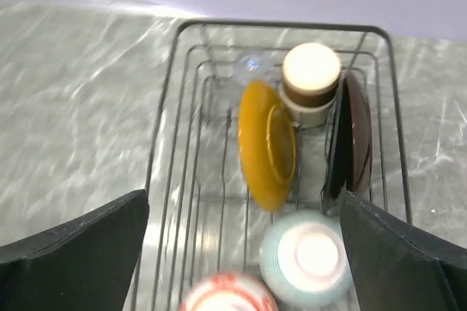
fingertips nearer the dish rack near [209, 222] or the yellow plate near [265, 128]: yellow plate
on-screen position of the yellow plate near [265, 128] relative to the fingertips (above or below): above
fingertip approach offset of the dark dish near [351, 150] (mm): 125
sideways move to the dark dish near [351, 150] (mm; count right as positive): 95
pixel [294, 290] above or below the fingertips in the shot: below
